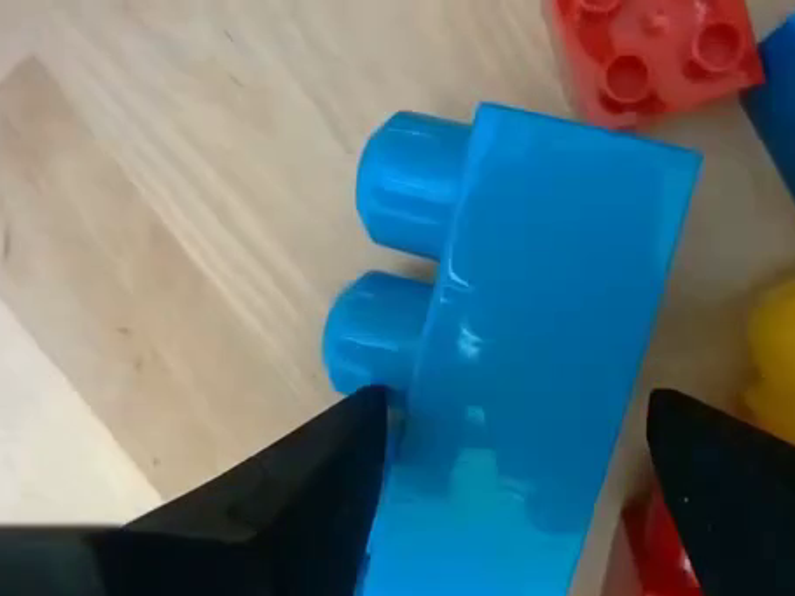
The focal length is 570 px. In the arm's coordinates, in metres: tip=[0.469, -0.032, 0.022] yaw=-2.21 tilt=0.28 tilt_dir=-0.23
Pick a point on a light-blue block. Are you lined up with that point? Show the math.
Light-blue block: pixel (521, 332)
Spot straight below the gripper: (525, 418)
Offset right in the picture ≈ -0.001 m
Offset up in the picture ≈ 0.018 m
Picture right, in the arm's axes = (cos(yaw), sin(yaw)) = (cos(-2.21), sin(-2.21)) = (-0.597, -0.803)
Picture up, in the arm's axes = (-sin(yaw), cos(yaw)) = (0.803, -0.597)
Move = offset right * picture right + offset up * picture up = -0.001 * (-0.597, -0.803) + 0.018 * (0.803, -0.597) = (0.015, -0.010) m
New position = tip + move = (0.469, -0.032) + (0.015, -0.010) = (0.484, -0.042) m
Distance to move = sqrt(0.015^2 + (-0.010)^2) = 0.018 m
Lined up (within 0.02 m)? 0.018 < 0.02, so yes
